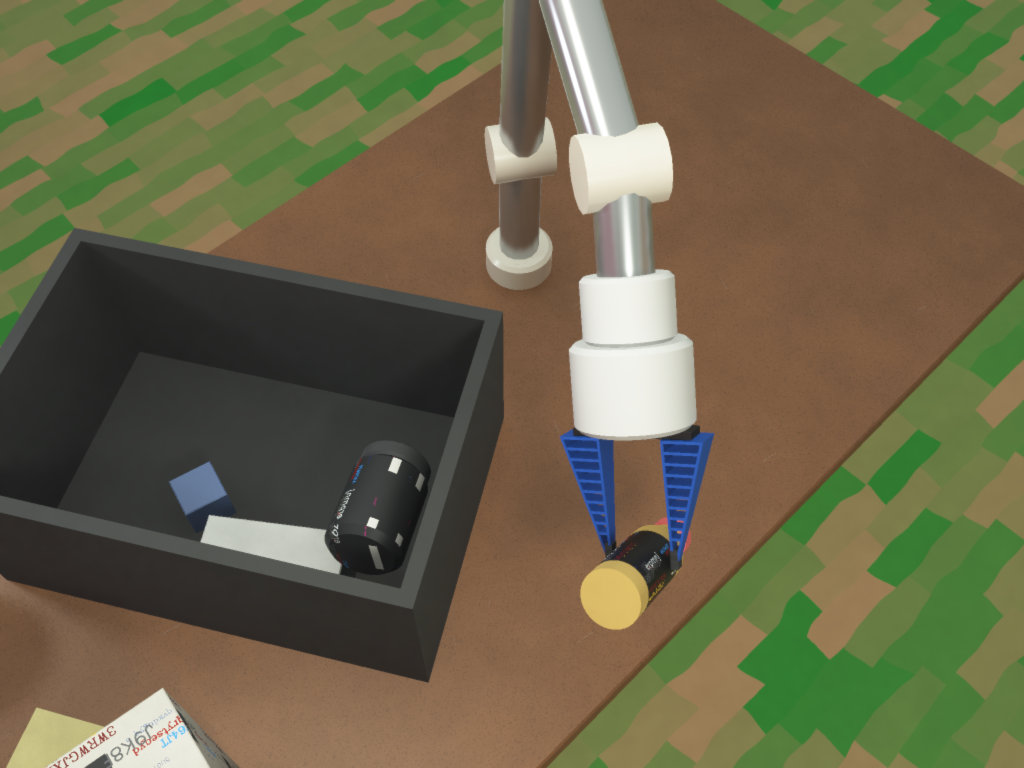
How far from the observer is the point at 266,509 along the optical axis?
0.932 metres

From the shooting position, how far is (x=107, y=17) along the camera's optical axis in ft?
8.229

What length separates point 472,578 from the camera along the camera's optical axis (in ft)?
2.955

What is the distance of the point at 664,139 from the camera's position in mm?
667

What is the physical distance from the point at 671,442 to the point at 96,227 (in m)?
1.784

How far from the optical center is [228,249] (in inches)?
43.26

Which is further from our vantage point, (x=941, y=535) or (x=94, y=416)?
(x=941, y=535)

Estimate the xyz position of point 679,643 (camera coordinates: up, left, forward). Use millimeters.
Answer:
(-420, -271, 1678)

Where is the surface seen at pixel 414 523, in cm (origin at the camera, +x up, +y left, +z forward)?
(-11.2, 7.8, 82.9)

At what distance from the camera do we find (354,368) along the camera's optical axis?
3.124 ft

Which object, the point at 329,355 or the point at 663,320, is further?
the point at 329,355

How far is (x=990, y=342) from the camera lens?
6.561 ft

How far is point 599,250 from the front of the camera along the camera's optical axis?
0.689 m

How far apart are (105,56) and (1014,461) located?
2.144 meters

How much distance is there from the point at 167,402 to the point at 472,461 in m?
0.336

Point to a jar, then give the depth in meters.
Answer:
(379, 508), 0.804 meters

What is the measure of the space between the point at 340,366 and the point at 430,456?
117 millimetres

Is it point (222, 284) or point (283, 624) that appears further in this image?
point (222, 284)
